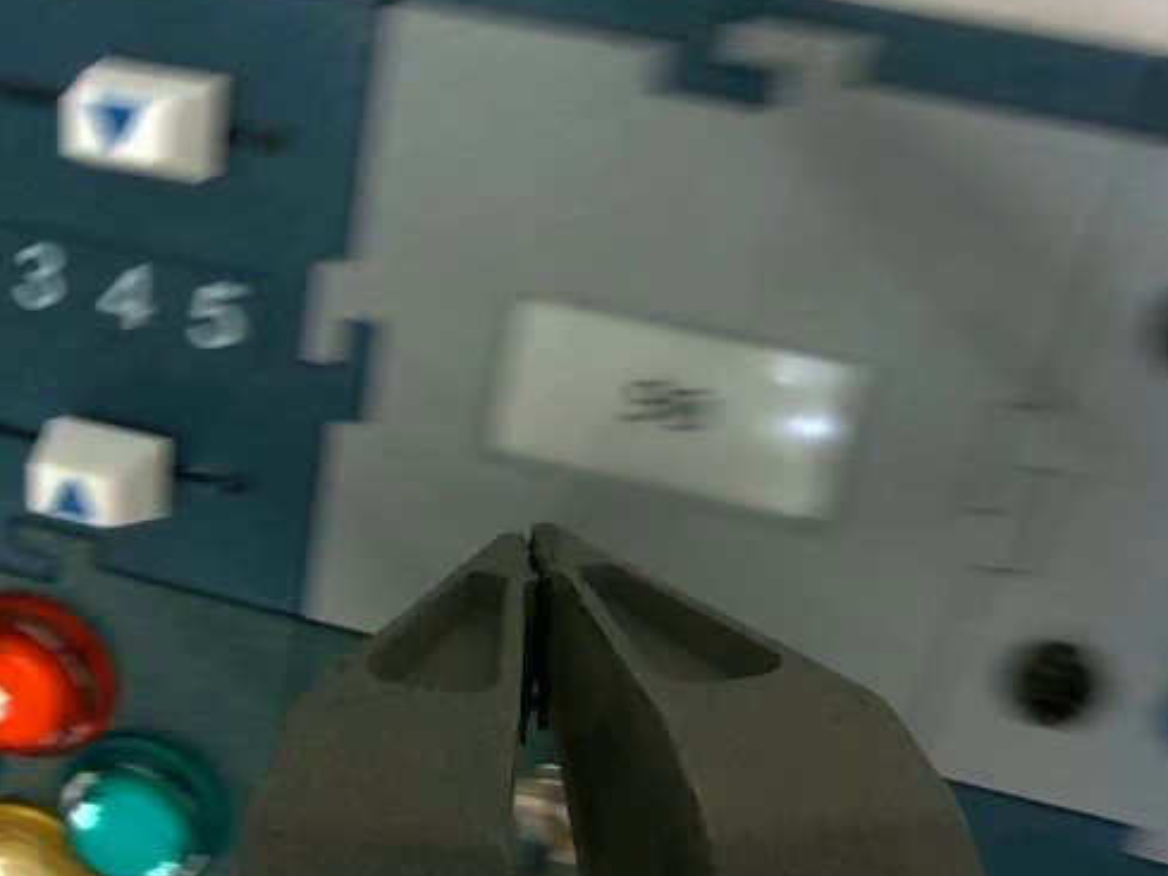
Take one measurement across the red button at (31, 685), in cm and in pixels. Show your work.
Real span ≈ 2.8 cm
Endpoints: (31, 595), (31, 753)
Span in pixels = 753 - 595 = 158 px
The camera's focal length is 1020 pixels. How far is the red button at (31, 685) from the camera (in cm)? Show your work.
Distance from the camera = focal length · real span / span in pixels = 1020 · 2.8 / 158 = 18.1 cm
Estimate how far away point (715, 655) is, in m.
0.095
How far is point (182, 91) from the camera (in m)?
0.137
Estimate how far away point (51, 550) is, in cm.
17.7
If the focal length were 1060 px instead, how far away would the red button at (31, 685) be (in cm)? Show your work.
Distance from the camera = focal length · real span / span in pixels = 1060 · 2.8 / 158 = 18.8 cm
